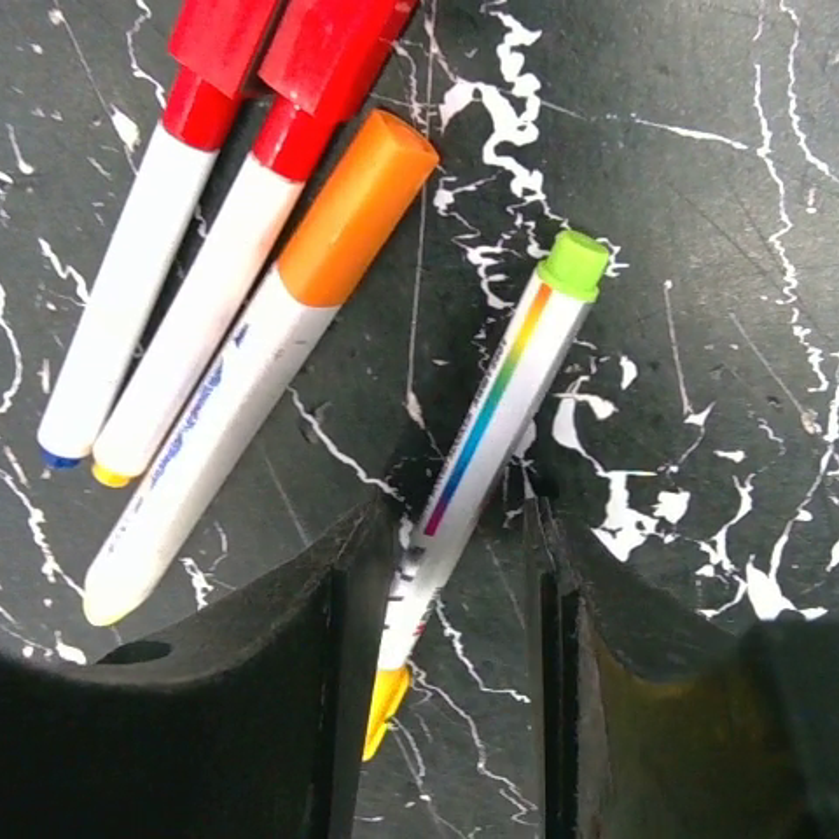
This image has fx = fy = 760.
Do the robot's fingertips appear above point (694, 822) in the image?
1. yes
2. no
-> 1
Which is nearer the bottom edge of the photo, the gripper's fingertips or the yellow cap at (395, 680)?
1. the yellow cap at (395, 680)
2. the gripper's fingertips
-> 1
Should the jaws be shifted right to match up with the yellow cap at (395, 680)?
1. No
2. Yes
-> 1
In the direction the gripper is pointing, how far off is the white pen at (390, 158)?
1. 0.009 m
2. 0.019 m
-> 2
